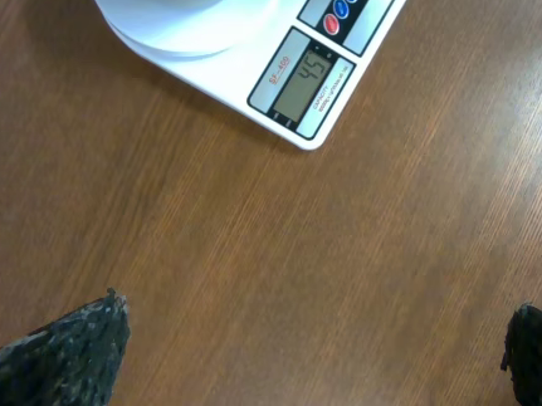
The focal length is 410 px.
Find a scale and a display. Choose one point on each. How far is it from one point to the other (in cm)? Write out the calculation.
Scale: pixel (271, 48), depth: about 29.7 cm
Display: pixel (313, 68), depth: about 30.0 cm
Difference in the image plane: about 3.4 cm
Depth difference = 30.0 - 29.7 = 0.3 cm
Total distance = sqrt(difference in the image plane^2 + depth difference^2) = sqrt(3.4^2 + 0.3^2) = 3.4 cm
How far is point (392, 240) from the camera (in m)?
0.305
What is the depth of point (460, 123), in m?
0.314
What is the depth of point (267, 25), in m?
0.298
